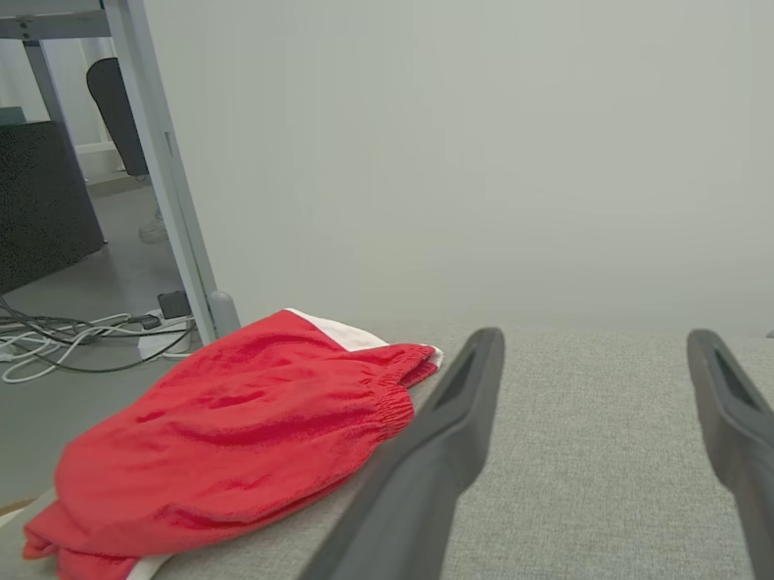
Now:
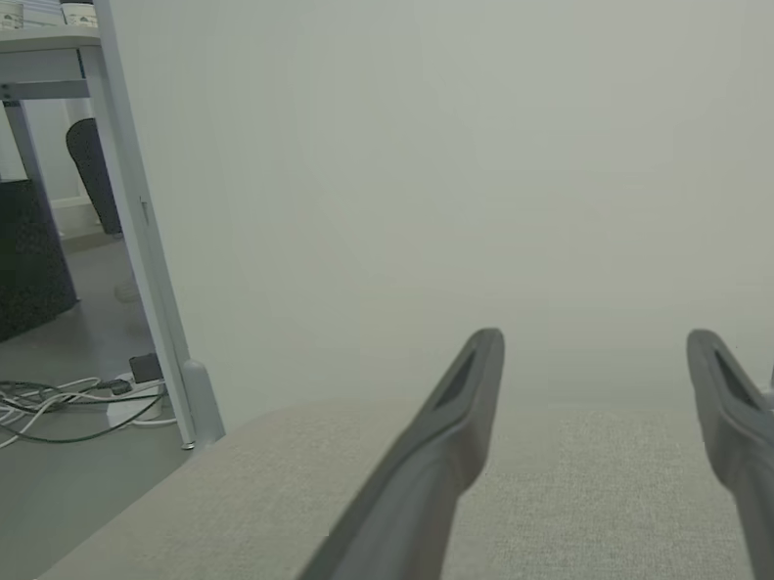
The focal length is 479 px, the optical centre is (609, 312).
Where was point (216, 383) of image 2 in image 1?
[243, 313]
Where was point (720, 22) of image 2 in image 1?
out of view
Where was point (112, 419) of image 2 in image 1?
[143, 351]
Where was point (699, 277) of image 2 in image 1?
[718, 213]
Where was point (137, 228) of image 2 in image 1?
[161, 157]
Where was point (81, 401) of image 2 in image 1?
[114, 334]
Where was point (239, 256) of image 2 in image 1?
[261, 186]
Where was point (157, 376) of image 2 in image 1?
[185, 312]
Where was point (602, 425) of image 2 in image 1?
[618, 343]
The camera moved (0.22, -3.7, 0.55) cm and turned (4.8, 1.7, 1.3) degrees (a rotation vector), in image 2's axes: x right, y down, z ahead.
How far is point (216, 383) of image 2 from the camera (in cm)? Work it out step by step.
In image 1: (243, 313)
Lens distortion: too large to triangulate
Depth by eye ≈ 80.6 cm
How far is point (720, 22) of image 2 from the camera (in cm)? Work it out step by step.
In image 1: out of view, so can't triangulate
Depth by eye ≈ 58.8 cm
